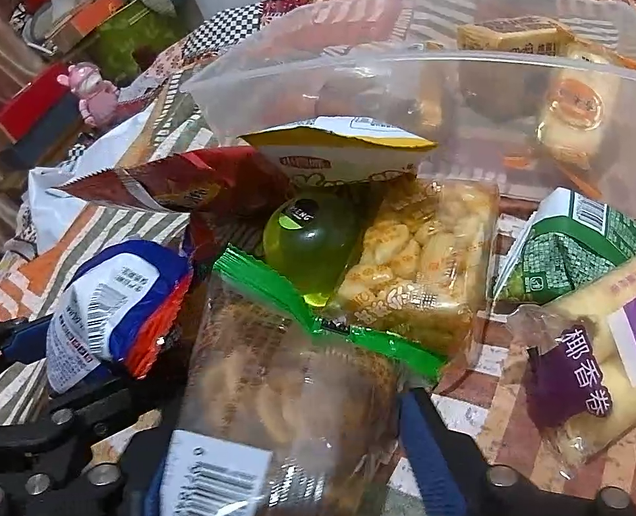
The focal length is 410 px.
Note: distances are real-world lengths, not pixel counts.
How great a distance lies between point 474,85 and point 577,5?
15.8cm

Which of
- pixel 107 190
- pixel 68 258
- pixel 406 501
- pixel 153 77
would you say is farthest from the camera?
pixel 153 77

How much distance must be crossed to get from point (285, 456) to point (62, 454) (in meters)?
0.07

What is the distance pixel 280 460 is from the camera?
0.256 ft

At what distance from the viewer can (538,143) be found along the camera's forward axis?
0.14 m

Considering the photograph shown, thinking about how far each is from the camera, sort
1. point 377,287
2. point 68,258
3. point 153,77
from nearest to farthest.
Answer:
point 377,287 < point 68,258 < point 153,77

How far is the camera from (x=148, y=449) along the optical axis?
7.1cm

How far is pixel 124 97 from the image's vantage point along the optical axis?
94.0 centimetres

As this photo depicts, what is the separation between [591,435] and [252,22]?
1.05 meters

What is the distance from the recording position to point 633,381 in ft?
0.27

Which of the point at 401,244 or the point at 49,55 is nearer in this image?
the point at 401,244

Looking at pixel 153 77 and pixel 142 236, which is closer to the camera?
pixel 142 236

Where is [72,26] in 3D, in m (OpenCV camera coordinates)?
(-0.853, -0.859, 1.092)

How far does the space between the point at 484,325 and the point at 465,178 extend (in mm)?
76

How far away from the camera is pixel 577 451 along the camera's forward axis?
8.7 centimetres

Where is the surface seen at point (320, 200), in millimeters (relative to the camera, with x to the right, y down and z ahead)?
(1, -22, 153)

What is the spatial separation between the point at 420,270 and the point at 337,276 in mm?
32

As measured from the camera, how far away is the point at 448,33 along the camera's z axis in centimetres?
25.2

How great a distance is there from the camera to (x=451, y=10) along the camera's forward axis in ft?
0.78

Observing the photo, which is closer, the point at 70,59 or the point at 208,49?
the point at 208,49

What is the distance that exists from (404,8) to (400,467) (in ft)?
0.94

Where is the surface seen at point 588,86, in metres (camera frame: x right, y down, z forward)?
(0.098, -0.065, 0.115)

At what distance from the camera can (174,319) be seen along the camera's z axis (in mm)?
114
